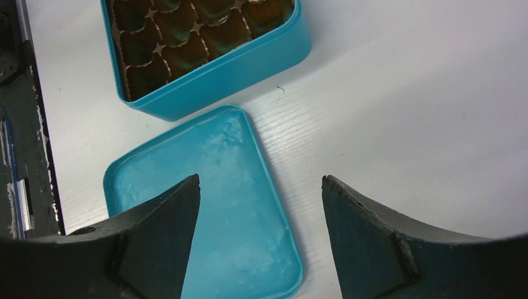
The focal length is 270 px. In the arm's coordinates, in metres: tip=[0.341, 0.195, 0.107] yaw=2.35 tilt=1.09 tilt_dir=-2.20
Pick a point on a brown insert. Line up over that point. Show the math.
Brown insert: at (175, 22)
Spot straight below the gripper: (292, 187)
Offset right in the picture ≈ -0.111 m
Offset up in the picture ≈ 0.165 m
Picture right, in the arm's axes = (cos(yaw), sin(yaw)) = (cos(2.35), sin(2.35)) = (-0.703, 0.711)
Picture up, in the arm's axes = (-sin(yaw), cos(yaw)) = (-0.711, -0.703)
Move = offset right * picture right + offset up * picture up = -0.111 * (-0.703, 0.711) + 0.165 * (-0.711, -0.703) = (-0.039, -0.195) m
Target = tip + move = (0.341, 0.195) + (-0.039, -0.195) = (0.302, 0.000) m
Distance to move = sqrt((-0.039)^2 + (-0.195)^2) = 0.199 m
Already lined up (within 0.02 m)? 0.199 >= 0.02, so no
